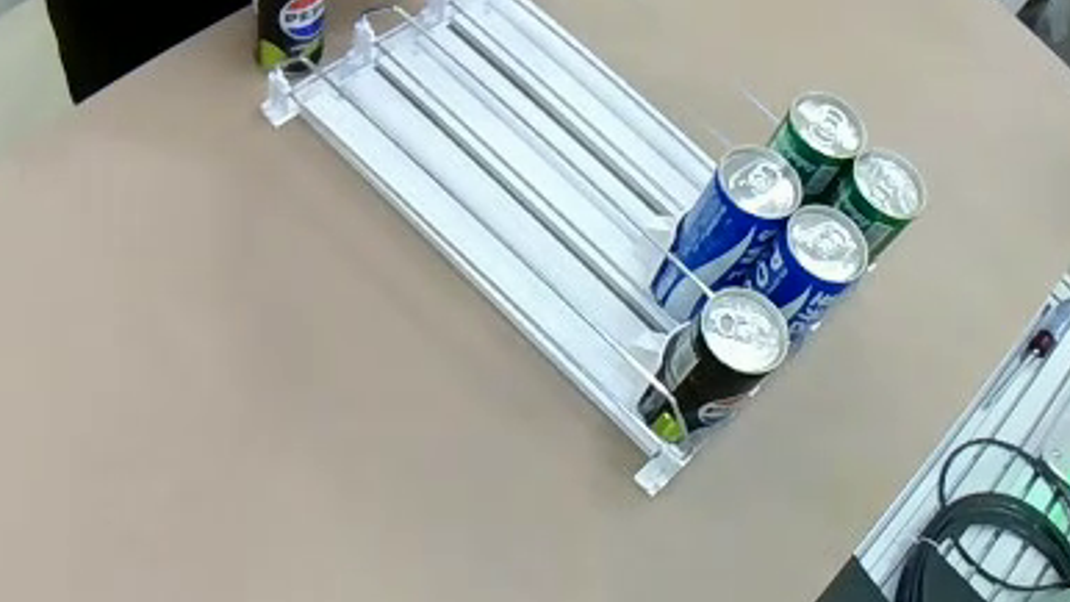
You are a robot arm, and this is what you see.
Which side edge of the image is the silver-topped can at (819, 137) not close to, right or left?
a: right
b: left
b
If this photo were rotated 90 degrees clockwise, would the silver-topped can at (819, 137) end up nearer the top or bottom?
a: bottom
b: top
a
